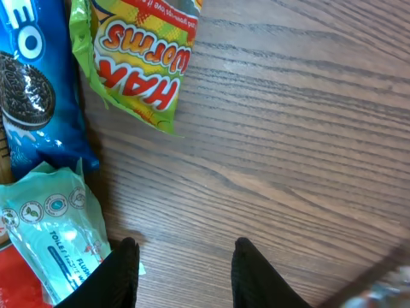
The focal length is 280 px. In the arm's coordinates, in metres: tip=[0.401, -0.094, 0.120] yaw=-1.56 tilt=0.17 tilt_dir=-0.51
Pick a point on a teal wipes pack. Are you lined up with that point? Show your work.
Teal wipes pack: pixel (48, 223)
Going straight down, the gripper lands at: (167, 147)
Gap right in the picture ≈ -0.076 m
Gap up in the picture ≈ -0.035 m
Picture right, in the arm's axes = (cos(yaw), sin(yaw)) = (cos(-1.56), sin(-1.56)) = (0.011, -1.000)
Picture up, in the arm's axes = (-sin(yaw), cos(yaw)) = (1.000, 0.011)
Move = gap right × picture right + gap up × picture up = -0.076 × (0.011, -1.000) + (-0.035) × (1.000, 0.011) = (-0.036, 0.076) m
Goal = tip + move = (0.401, -0.094) + (-0.036, 0.076) = (0.365, -0.018) m
Length of the move = √((-0.036)² + 0.076²) = 0.084 m
Lined up (within 0.02 m)? 0.084 ≥ 0.02, so no
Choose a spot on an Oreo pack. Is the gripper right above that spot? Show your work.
Oreo pack: pixel (28, 85)
Going straight down, the gripper lands at: (167, 147)
Gap right in the picture ≈ -0.081 m
Gap up in the picture ≈ 0.049 m
Picture right, in the arm's axes = (cos(yaw), sin(yaw)) = (cos(-1.56), sin(-1.56)) = (0.011, -1.000)
Picture up, in the arm's axes = (-sin(yaw), cos(yaw)) = (1.000, 0.011)
Move = gap right × picture right + gap up × picture up = -0.081 × (0.011, -1.000) + 0.049 × (1.000, 0.011) = (0.048, 0.082) m
Goal = tip + move = (0.401, -0.094) + (0.048, 0.082) = (0.449, -0.012) m
Length of the move = √(0.048² + 0.082²) = 0.095 m
Lined up (within 0.02 m)? 0.095 ≥ 0.02, so no
